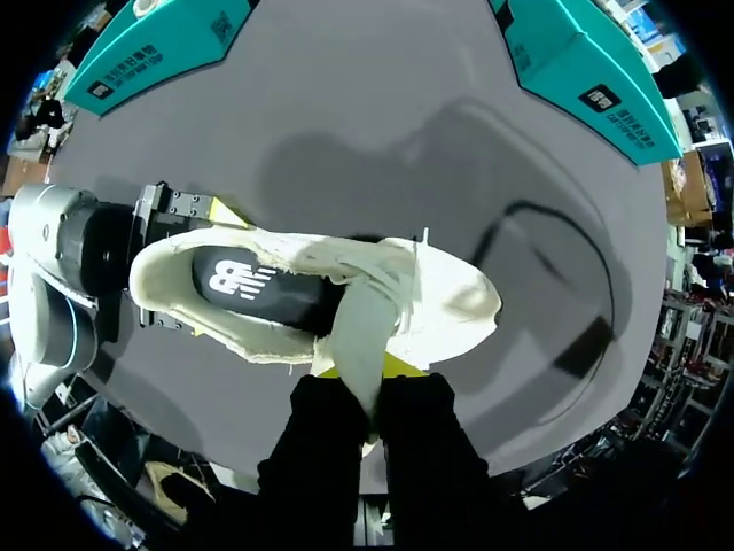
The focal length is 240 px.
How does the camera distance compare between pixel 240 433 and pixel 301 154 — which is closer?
pixel 301 154

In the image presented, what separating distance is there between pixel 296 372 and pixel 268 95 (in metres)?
0.303

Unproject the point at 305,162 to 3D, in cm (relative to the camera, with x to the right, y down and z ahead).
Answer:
(-6.4, -9.8, 21.4)

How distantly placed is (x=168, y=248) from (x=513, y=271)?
0.313 metres

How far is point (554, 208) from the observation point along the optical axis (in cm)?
23.1

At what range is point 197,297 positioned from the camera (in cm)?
17.0

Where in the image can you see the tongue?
(361,327)

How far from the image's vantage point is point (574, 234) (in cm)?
23.6

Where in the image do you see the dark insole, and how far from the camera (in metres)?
(258, 288), 0.183 metres

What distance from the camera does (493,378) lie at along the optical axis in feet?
0.799

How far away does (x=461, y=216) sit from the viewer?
0.226 m

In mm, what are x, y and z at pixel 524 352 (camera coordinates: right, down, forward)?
(189, 110, 244)

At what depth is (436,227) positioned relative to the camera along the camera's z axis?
22.6 cm

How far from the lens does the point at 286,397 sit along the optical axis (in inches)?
9.14

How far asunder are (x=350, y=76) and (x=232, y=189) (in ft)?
0.577

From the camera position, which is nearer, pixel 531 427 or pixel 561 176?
pixel 561 176

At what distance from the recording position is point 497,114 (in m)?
0.218

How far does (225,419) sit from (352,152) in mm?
362
